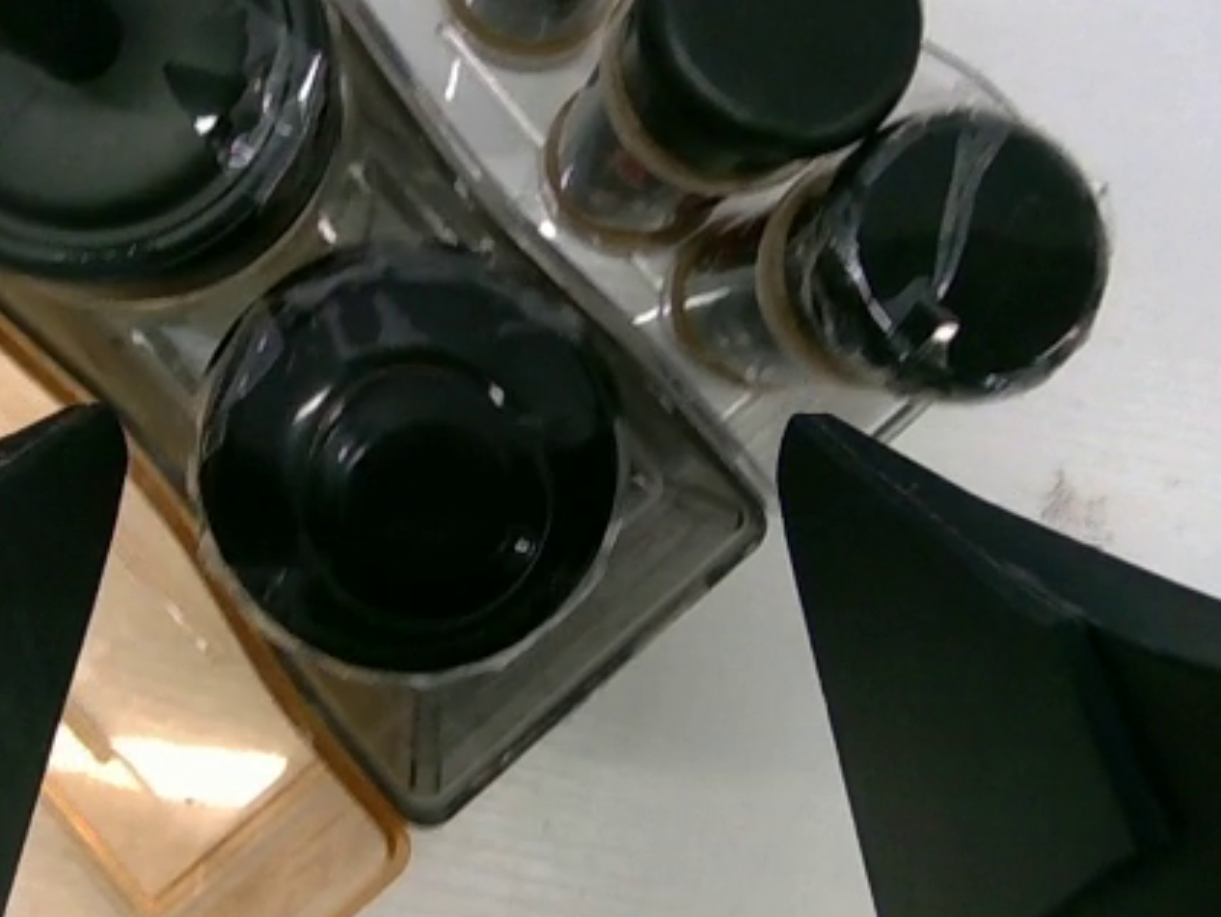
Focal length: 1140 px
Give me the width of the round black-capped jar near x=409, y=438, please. 5 cm
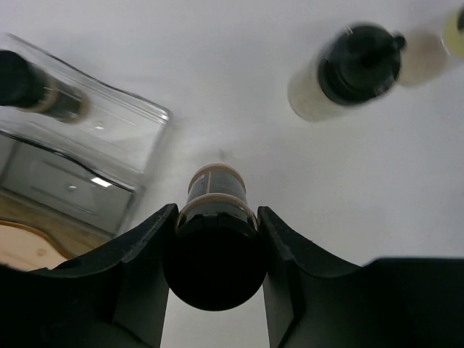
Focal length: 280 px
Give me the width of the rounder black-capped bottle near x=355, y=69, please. 6 cm
